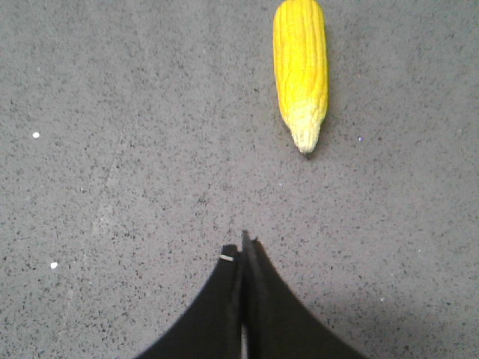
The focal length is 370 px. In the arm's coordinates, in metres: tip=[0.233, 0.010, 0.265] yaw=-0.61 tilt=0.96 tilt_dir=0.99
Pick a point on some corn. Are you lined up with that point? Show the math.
Corn: at (301, 67)
Going straight down, the gripper lands at: (257, 351)
Gap right in the image ≈ 0.048 m
Gap up in the image ≈ 0.218 m
Image right, in the arm's axes = (cos(yaw), sin(yaw)) = (cos(-0.61), sin(-0.61)) = (0.820, -0.573)
Image up, in the arm's axes = (-sin(yaw), cos(yaw)) = (0.573, 0.820)
Move = gap right × image right + gap up × image up = 0.048 × (0.820, -0.573) + 0.218 × (0.573, 0.820) = (0.164, 0.151) m
Goal = tip + move = (0.233, 0.010) + (0.164, 0.151) = (0.397, 0.161) m
Length of the move = √(0.164² + 0.151²) = 0.223 m
Lined up (within 0.02 m)? 0.223 ≥ 0.02, so no
